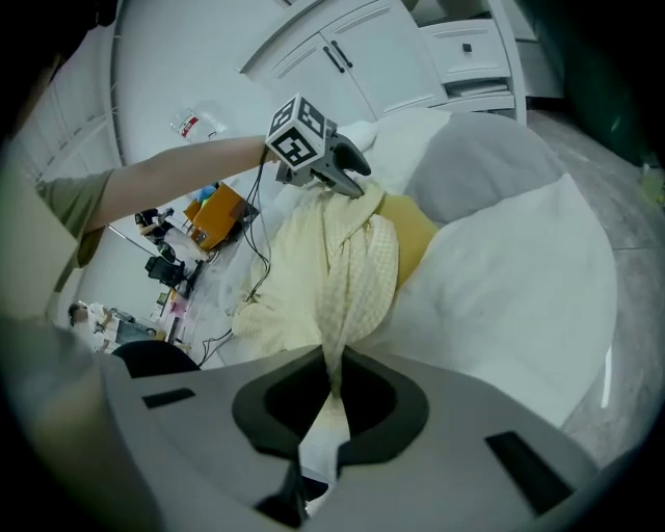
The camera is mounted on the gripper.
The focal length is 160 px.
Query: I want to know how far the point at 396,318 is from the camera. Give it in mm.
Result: Roughly 153 millimetres from the viewpoint.
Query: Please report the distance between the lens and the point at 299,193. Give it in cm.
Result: Approximately 51.1 centimetres.
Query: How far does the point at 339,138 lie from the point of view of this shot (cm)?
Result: 24.1 centimetres or so.
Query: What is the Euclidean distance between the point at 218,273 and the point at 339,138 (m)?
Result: Around 1.939 metres.
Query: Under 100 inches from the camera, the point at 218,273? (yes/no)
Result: yes
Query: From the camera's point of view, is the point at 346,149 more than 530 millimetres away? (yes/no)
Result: no
